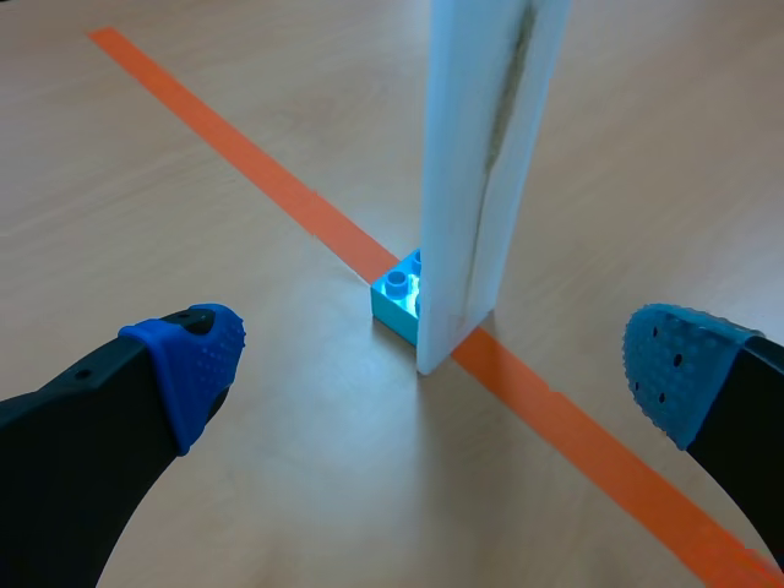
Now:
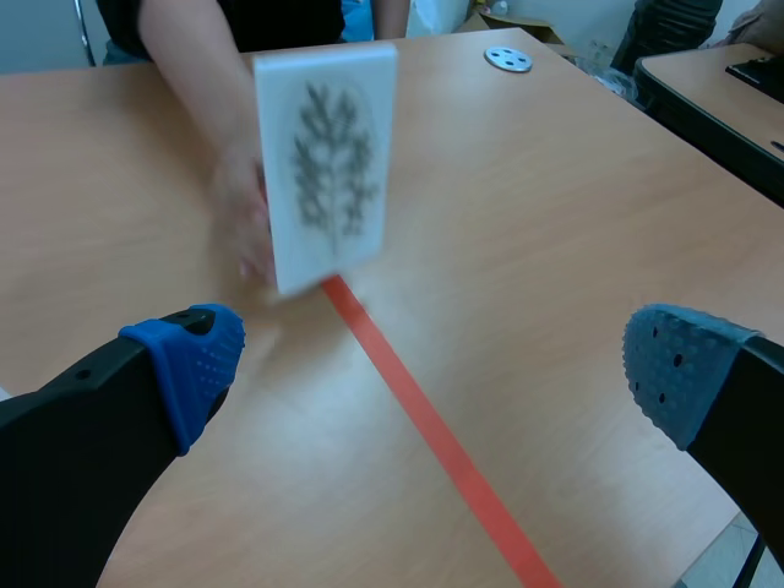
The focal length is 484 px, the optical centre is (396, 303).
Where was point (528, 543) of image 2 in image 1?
out of view
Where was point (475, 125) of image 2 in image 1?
out of view
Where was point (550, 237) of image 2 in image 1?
[662, 98]
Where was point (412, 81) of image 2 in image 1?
out of view
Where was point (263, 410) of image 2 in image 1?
[277, 509]
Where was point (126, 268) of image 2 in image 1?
out of view
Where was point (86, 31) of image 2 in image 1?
out of view
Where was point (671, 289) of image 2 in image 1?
out of view
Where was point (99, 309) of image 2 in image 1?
out of view
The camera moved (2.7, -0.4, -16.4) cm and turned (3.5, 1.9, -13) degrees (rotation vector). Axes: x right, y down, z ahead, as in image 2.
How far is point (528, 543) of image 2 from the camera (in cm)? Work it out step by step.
Same point in image 1: out of view, so can't triangulate
Depth by eye ≈ 29.6 cm
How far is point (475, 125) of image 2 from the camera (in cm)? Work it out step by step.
Same point in image 1: out of view, so can't triangulate
Depth by eye ≈ 57.1 cm
